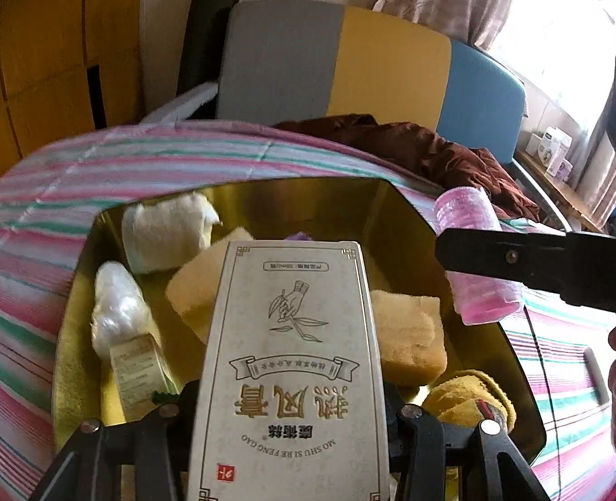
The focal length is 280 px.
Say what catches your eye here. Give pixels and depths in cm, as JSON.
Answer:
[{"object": "small carton", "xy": [137, 370], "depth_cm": 12.1}, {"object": "white box", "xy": [290, 384], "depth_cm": 6.8}, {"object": "gold tray", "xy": [385, 203], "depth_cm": 27.4}, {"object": "white rolled cloth", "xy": [166, 230], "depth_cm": 19.0}]

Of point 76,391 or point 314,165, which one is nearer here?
point 76,391

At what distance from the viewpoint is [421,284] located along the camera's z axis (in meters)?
0.237

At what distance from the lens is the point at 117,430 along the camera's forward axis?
57 millimetres

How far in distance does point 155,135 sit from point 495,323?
21.46 inches

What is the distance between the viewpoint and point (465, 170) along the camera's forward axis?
1.195 ft

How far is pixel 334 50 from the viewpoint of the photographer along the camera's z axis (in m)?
0.732

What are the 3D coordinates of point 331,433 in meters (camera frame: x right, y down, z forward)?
(0.007, 0.046, 0.059)

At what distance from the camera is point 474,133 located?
0.823 m

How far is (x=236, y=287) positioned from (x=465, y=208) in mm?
111

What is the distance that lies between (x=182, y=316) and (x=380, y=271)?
0.177 meters

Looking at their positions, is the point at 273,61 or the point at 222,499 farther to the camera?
the point at 273,61

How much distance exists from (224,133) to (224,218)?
26.0cm

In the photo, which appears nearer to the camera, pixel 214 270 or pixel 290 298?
pixel 290 298

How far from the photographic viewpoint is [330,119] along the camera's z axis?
0.587 metres

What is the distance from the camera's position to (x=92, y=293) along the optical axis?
15.3 centimetres

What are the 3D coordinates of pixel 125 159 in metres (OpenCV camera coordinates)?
(-0.279, -0.152, 0.348)

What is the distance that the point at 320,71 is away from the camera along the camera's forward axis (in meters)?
0.772
